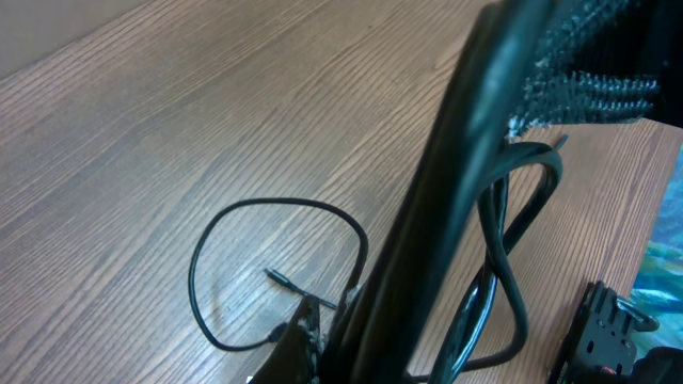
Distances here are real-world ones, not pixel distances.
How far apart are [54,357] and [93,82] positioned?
1.058 ft

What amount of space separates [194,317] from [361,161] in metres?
0.275

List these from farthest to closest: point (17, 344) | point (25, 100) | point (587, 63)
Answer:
point (25, 100), point (17, 344), point (587, 63)

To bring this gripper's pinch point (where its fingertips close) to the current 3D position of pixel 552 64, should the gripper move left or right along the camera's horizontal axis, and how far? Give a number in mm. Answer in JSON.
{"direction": "right", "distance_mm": 51}

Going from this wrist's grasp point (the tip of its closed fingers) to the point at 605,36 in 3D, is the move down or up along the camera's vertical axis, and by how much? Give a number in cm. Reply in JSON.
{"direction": "up", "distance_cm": 7.4}

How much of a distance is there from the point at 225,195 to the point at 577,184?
0.522 m

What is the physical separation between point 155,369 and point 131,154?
24.5cm

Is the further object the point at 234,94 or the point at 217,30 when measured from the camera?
the point at 217,30

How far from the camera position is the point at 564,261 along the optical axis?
0.480 metres

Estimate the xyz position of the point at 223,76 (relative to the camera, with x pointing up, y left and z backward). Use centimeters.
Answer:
(16.2, 16.6, -48.2)

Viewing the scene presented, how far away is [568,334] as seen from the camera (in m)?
0.439

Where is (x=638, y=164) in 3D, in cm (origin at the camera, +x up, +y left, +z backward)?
(4.7, -49.9, -57.8)

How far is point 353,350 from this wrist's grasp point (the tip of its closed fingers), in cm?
3.1

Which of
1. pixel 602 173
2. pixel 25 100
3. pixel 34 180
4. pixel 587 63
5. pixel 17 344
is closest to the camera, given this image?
pixel 587 63

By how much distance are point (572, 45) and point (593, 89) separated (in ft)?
0.063

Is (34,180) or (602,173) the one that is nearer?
(34,180)

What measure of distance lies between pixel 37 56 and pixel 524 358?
2.342 feet

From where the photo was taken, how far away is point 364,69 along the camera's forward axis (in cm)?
53.5

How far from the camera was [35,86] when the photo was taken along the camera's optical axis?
1.390 ft

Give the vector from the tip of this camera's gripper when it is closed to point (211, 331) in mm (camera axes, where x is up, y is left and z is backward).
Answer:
(-113, 137, -270)

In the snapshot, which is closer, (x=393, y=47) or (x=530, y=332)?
(x=530, y=332)

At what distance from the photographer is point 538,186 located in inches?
9.36

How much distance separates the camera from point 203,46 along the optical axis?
493 mm

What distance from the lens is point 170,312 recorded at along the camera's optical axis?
0.363m

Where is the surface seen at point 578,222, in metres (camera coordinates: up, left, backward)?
(-0.044, -0.350, -0.510)

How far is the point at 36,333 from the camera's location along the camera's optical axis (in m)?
0.335

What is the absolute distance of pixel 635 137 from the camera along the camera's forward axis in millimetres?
602
